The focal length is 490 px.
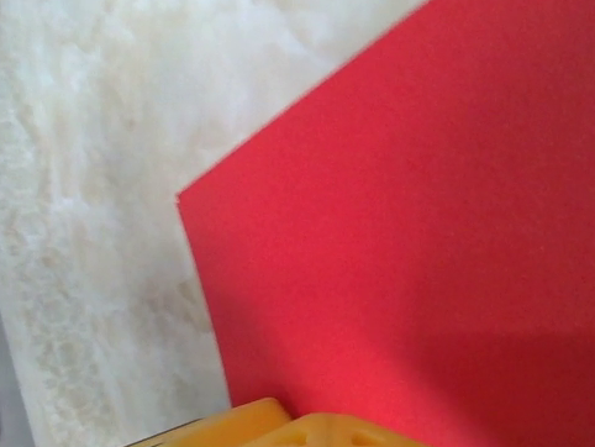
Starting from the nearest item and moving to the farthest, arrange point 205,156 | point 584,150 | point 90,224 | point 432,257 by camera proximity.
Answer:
point 584,150, point 432,257, point 205,156, point 90,224

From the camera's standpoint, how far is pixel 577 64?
71 millimetres

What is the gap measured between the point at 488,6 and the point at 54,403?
1.479ft

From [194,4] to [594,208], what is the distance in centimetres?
12.3

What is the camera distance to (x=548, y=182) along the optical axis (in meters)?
0.076

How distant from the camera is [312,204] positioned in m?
0.121

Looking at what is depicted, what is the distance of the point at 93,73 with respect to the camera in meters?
0.215

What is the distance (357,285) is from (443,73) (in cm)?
5.0

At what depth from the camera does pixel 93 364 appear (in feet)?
0.989

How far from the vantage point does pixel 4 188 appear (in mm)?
401

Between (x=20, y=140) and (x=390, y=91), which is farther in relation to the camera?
(x=20, y=140)

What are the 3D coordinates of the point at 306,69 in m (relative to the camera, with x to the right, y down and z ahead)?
(0.002, -0.036, 0.115)

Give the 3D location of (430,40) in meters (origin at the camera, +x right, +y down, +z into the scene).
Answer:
(0.024, -0.033, 0.089)

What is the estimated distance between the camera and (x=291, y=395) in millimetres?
141

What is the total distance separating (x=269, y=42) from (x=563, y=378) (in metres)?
0.099

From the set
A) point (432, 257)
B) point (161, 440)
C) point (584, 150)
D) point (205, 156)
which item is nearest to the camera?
point (584, 150)

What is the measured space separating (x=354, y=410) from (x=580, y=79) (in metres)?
0.090

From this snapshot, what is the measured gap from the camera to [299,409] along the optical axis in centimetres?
13.9

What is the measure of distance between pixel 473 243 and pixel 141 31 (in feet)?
0.464

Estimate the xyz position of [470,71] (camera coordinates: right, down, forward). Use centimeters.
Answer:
(3.0, -2.6, 8.4)

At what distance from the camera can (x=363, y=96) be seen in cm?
10.3

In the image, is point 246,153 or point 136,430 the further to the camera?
point 136,430

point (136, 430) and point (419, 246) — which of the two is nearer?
point (419, 246)
